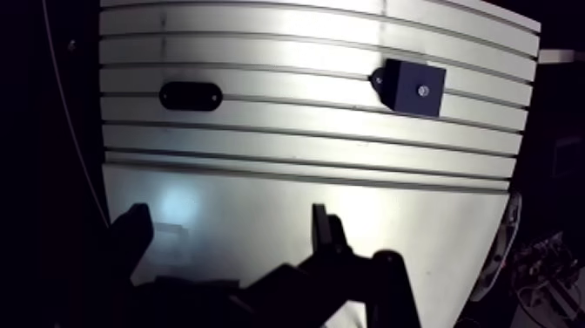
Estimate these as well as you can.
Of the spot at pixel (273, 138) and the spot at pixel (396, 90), the spot at pixel (396, 90) is higher.
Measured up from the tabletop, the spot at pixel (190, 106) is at 1.9 centimeters.
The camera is 52.4 centimeters above the tabletop.
